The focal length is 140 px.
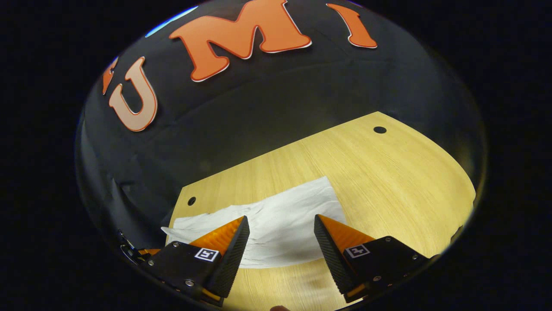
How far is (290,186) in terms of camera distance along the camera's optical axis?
408 mm

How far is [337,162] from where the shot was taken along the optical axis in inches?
15.95

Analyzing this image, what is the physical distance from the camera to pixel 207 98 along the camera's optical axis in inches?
13.67

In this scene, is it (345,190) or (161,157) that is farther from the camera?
(161,157)

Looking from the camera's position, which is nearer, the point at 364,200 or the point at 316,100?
the point at 364,200

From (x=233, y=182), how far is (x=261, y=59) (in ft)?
1.65

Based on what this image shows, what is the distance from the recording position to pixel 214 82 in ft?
1.03

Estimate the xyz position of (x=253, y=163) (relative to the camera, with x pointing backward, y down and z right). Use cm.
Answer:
(-57.7, 2.0, -9.9)

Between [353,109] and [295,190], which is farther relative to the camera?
[353,109]

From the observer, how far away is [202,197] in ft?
1.73

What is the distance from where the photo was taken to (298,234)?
0.26 metres

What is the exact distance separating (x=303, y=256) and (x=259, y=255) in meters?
0.10

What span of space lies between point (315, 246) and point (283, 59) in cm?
53.1

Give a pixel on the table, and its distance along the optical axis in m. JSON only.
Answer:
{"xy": [388, 172], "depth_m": 0.294}

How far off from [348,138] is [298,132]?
0.20m

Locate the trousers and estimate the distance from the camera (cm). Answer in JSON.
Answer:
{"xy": [280, 220], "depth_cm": 30.2}

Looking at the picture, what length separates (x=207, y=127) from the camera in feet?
1.40

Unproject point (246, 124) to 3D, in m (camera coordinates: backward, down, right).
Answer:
(-0.456, -0.134, -0.105)

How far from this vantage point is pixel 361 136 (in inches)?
17.60
